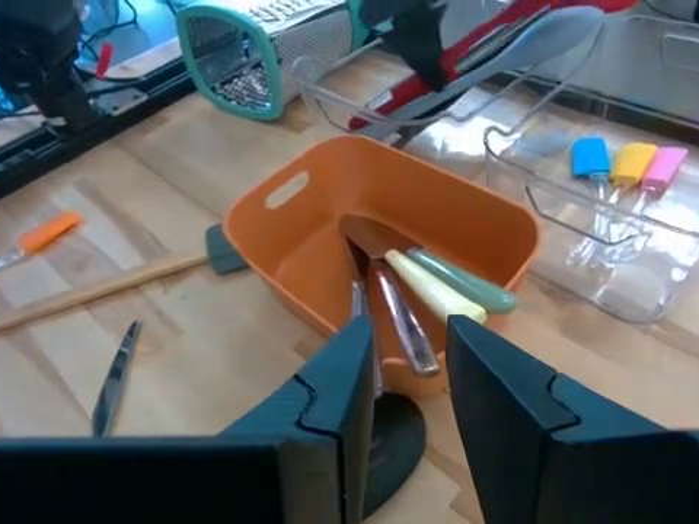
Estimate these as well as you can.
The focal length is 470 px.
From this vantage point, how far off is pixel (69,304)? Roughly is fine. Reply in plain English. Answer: The estimated depth of pixel (69,304) from the camera is 0.42 m.
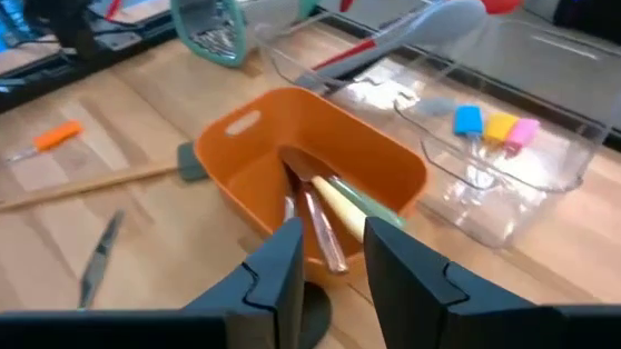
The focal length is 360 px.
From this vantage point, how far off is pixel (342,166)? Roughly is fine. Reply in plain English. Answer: The estimated depth of pixel (342,166) from the camera is 0.41 m.
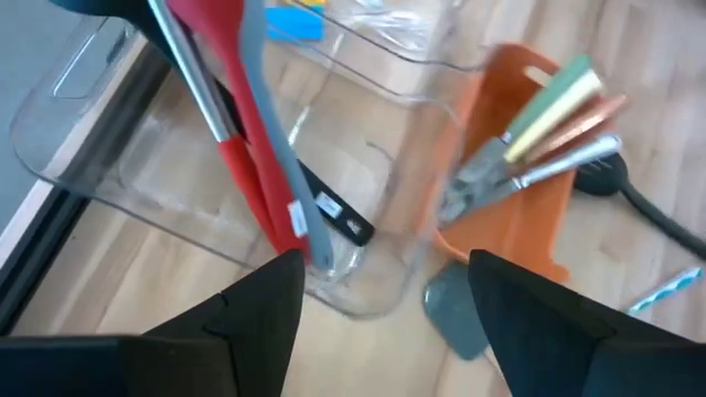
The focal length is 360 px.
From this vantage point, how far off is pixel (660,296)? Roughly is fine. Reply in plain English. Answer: The estimated depth of pixel (660,296) from the camera is 0.42 m.
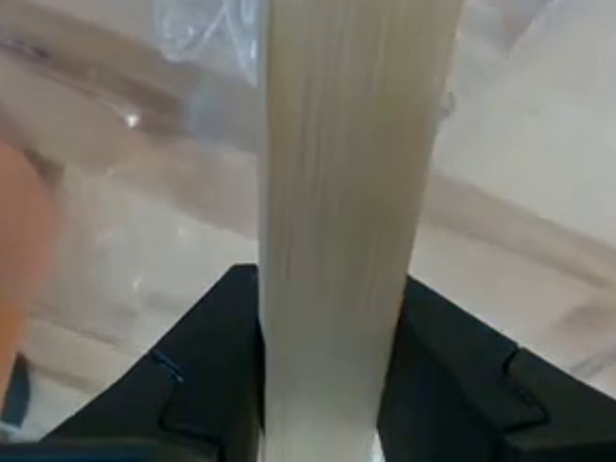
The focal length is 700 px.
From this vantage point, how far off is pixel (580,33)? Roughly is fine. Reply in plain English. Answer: The estimated depth of pixel (580,33) from the camera is 0.17 m.
